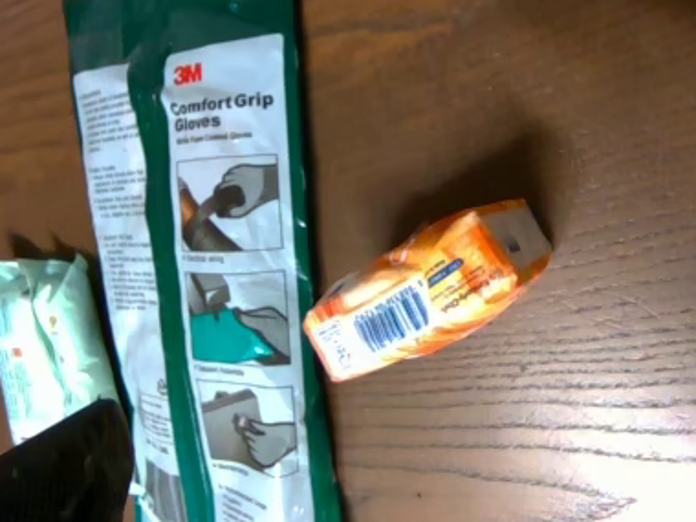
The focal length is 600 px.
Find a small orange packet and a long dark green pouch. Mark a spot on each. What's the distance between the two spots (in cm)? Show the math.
Small orange packet: pixel (435, 288), depth ≈ 17.3 cm
Long dark green pouch: pixel (184, 24), depth ≈ 25.2 cm
Gap across the image ≈ 14.7 cm
Depth gap = 25.2 − 17.3 = 7.9 cm
Distance = √(gap across the image² + depth gap²) = √(14.7² + 7.9²) = 16.7 cm
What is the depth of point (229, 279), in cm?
24.8
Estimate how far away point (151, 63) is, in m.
0.259
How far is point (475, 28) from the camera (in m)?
0.211
